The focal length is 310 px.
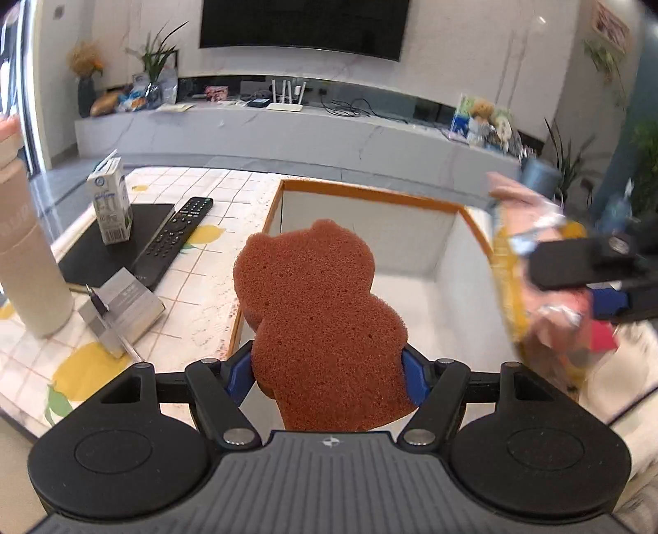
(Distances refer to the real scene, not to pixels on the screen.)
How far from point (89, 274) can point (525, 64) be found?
7.518ft

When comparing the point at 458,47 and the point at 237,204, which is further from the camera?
the point at 458,47

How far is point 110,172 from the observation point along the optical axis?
303mm

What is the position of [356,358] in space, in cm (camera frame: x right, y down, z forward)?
(1.0, 3.3, 11.9)

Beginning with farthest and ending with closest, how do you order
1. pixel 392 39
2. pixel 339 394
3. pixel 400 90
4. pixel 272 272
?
pixel 400 90 > pixel 392 39 > pixel 272 272 > pixel 339 394

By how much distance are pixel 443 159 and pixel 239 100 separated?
129.5cm

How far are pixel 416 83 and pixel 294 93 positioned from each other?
745mm

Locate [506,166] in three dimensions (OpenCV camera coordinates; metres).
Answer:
(1.071, -0.657, 1.570)

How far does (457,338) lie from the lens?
1.007ft

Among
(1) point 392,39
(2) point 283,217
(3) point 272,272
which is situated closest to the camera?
(3) point 272,272

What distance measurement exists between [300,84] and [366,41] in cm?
48.6

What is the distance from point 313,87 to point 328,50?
26.1 cm

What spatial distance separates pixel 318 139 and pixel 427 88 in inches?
29.99

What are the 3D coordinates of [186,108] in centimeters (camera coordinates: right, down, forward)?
(-87.0, -100.7, 151.2)

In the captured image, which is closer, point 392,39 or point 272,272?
point 272,272

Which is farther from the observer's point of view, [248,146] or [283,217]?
[248,146]

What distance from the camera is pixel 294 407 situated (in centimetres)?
11.3

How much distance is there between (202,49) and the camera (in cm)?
144.4

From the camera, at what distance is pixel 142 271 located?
327mm

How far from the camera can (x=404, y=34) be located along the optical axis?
1.27 meters

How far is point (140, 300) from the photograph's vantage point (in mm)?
279

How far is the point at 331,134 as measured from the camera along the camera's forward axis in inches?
62.31

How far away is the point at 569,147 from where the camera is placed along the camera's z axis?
1.56m
